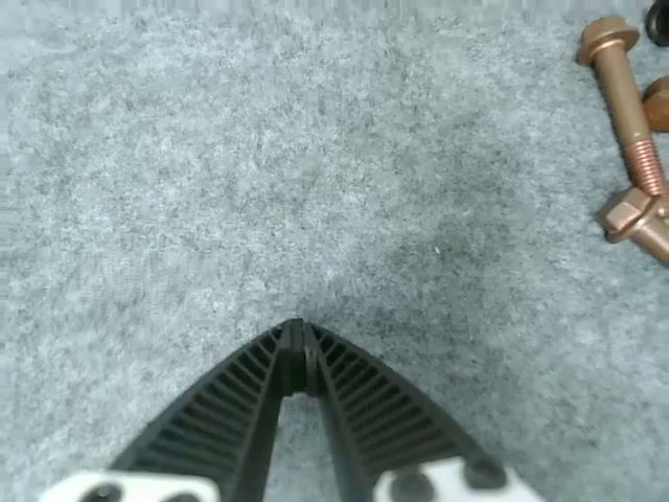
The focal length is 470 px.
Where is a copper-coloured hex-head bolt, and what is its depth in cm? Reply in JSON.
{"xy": [655, 96], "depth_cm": 16.3}
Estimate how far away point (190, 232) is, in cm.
16.6
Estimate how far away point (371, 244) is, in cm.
16.3
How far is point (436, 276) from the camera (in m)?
0.16
